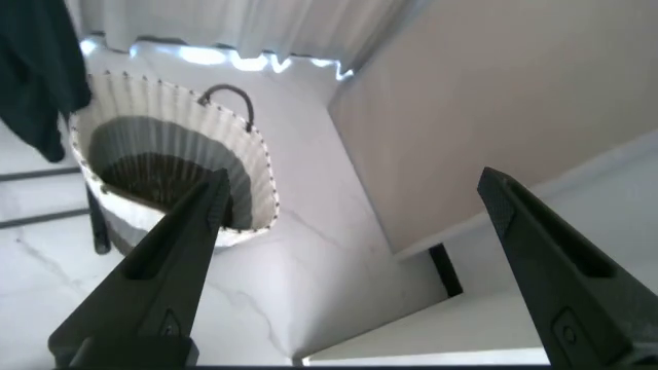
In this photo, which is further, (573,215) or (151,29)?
(151,29)

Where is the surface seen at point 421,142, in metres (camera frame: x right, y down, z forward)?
(0.370, -0.165, 1.284)

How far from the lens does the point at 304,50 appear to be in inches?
65.82

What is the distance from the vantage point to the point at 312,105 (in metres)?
1.606

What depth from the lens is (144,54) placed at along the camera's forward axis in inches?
51.73

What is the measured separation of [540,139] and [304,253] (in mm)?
863

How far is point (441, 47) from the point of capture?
117.8 centimetres

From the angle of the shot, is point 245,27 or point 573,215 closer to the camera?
point 573,215

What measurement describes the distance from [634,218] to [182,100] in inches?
48.23

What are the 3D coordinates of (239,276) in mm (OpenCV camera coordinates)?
(-288, 309, 1115)

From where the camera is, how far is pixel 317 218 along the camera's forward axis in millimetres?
1350

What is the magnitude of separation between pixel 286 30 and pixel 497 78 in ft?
3.052

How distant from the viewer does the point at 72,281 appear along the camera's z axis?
91.3cm

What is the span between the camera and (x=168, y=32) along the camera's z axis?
1342 millimetres

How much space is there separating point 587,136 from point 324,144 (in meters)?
0.968

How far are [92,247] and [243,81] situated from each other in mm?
879

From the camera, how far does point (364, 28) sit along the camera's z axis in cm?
163.3

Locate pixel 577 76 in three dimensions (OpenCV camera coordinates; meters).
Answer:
(0.678, -0.291, 0.879)

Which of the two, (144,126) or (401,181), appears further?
(401,181)

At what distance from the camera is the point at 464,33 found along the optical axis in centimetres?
111.0

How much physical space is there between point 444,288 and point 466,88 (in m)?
0.880
